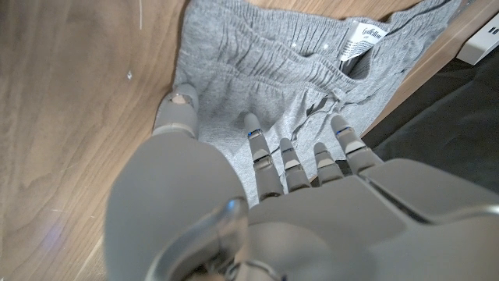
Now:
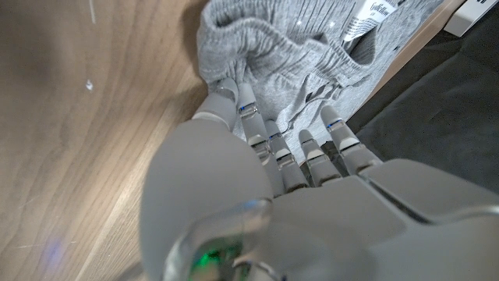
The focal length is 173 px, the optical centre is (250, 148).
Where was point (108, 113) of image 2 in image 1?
[139, 100]
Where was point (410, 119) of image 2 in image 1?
[423, 143]
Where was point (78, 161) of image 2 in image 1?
[110, 138]
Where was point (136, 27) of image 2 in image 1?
[169, 34]
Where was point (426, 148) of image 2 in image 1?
hidden
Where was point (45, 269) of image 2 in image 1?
[66, 240]
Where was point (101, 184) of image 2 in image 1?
[124, 163]
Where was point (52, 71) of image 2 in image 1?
[107, 61]
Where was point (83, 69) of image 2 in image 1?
[127, 62]
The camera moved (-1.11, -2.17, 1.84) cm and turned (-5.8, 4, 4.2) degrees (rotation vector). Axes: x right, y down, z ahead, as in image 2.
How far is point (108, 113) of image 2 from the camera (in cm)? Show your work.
In image 1: (139, 100)
Lens distortion: small
Corrected for the turn = (139, 100) rotated by (5.8, -4, -4.2) degrees = (113, 87)
Shift in y = 87 - 113 = -26 px
Pixels from centre = 87 - 148 = -61 px
Depth = (focal length * move down - pixels from centre * move ahead) / shift = (173 * (-2.17) - (-61) * 1.84) / (-26) = (-375.41 - (-112.24)) / (-26) = -263.17 / (-26) = 10.1 cm
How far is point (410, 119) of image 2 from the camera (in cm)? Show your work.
In image 1: (423, 143)
Lens distortion: small
Corrected for the turn = (423, 143) rotated by (5.8, -4, -4.2) degrees = (401, 115)
Shift in x = 401 - 410 = -9 px, too small to triangulate
Estimated depth ~ 52.6 cm
